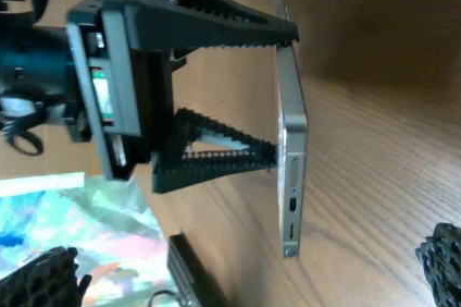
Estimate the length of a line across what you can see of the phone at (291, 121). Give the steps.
Physical size ≈ 9.3 cm
Edge pixels: (291, 45), (293, 256)
Size in the image = sqrt((293 - 291)^2 + (256 - 45)^2) = 211 px
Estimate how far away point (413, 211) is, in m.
0.207
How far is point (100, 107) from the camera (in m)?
0.173
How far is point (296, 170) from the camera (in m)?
0.120
